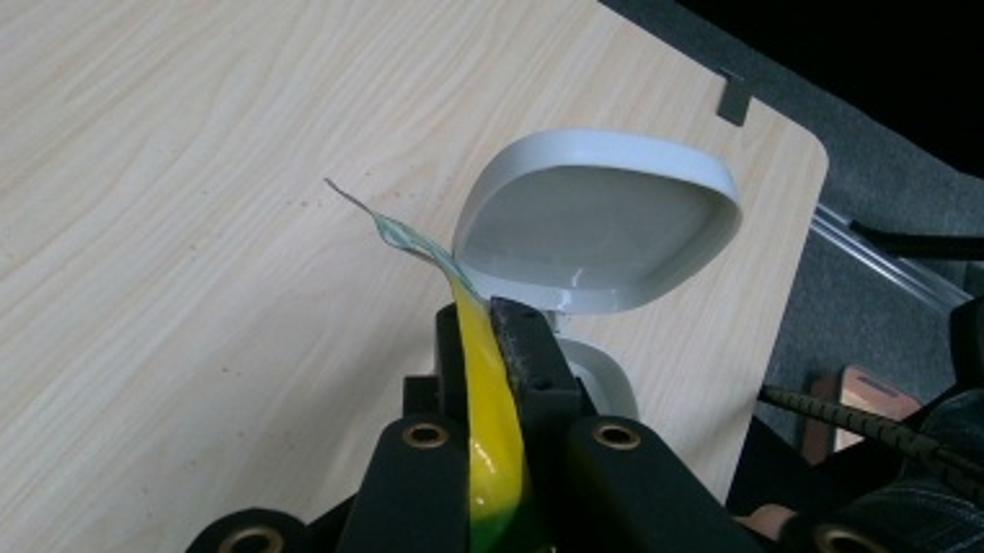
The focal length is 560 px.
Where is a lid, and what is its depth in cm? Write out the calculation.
Pixel: (603, 213)
Edge pixels: (461, 220), (739, 220)
Apparent span = 739 - 461 = 278 px
Real span ≈ 7.5 cm
Distance from the camera = focal length × real span / apparent span = 560 × 7.5 / 278 = 15.1 cm
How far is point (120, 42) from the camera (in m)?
0.328
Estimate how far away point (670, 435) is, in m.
0.306
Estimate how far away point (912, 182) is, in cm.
131.5
